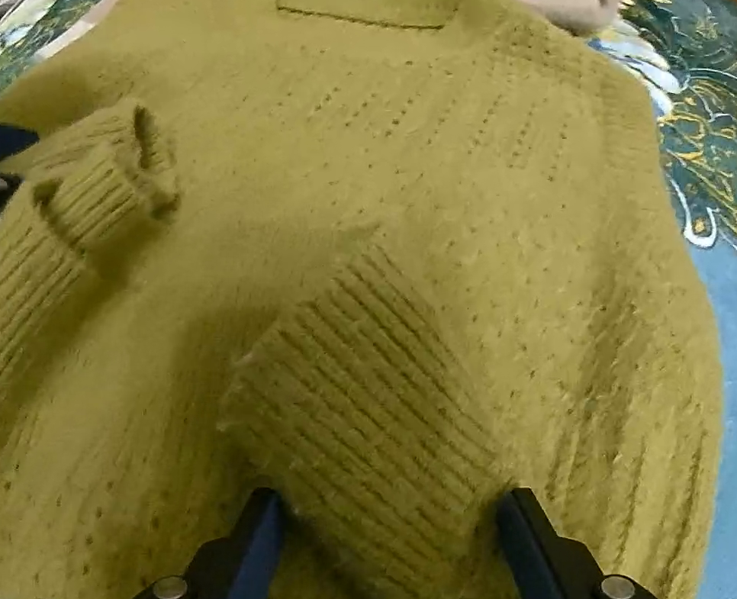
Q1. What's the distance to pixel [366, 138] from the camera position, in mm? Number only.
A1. 196

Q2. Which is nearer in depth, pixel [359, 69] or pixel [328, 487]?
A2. pixel [328, 487]

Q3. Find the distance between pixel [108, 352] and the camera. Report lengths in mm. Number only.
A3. 147

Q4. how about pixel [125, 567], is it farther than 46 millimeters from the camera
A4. yes

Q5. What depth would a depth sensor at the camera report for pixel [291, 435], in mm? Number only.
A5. 104

